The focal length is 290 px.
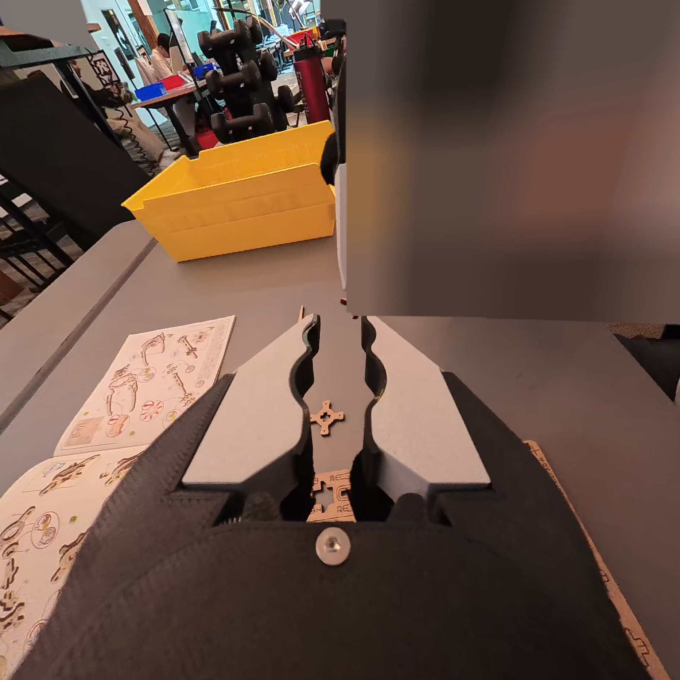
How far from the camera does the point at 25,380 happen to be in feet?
1.17

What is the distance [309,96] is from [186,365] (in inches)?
28.53

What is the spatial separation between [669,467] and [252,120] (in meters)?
1.09

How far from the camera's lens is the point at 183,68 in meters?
3.67

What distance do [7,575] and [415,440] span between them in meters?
0.29

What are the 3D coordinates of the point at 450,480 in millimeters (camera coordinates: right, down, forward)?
(24, 31, 63)

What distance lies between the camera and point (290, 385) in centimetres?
8.9

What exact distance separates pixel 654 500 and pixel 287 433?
0.708 ft

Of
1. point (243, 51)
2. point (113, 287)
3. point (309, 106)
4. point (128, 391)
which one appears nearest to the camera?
point (128, 391)

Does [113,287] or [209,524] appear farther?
[113,287]

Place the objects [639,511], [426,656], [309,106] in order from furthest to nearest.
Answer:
[309,106], [639,511], [426,656]

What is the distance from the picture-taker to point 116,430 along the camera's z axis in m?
0.27

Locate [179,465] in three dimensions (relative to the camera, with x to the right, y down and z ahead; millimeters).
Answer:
(-37, 29, 68)

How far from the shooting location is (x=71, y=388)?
32.6 centimetres

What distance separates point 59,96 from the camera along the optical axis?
850 millimetres

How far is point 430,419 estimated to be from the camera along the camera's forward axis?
0.08m

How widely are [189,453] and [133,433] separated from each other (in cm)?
24.9

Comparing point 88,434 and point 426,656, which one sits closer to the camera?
point 426,656

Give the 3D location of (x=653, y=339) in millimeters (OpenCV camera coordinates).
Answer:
(388, 0, 360)

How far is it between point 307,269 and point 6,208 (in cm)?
184.3

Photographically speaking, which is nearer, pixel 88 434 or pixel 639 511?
pixel 639 511

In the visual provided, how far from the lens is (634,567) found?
0.14 meters

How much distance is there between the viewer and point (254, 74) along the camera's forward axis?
832 mm
